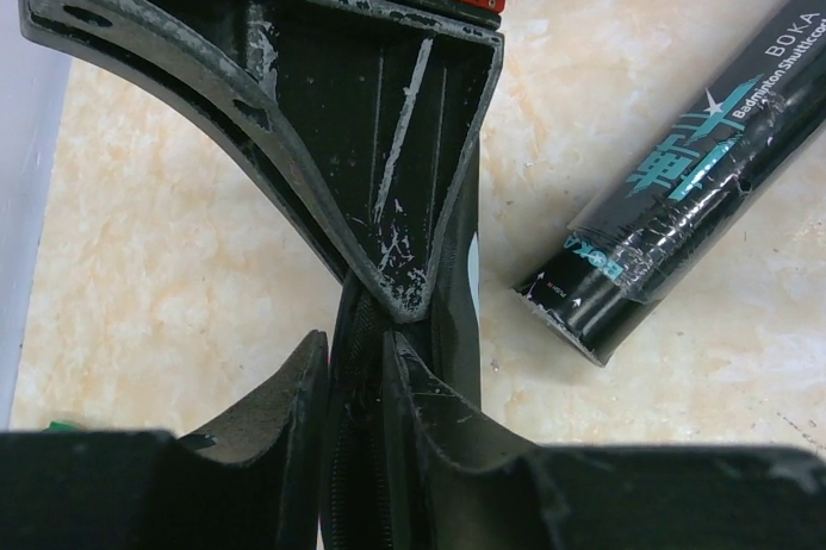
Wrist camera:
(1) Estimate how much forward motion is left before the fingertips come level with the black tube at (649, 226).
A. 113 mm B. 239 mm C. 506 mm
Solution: A
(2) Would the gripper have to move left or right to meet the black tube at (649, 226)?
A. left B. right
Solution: B
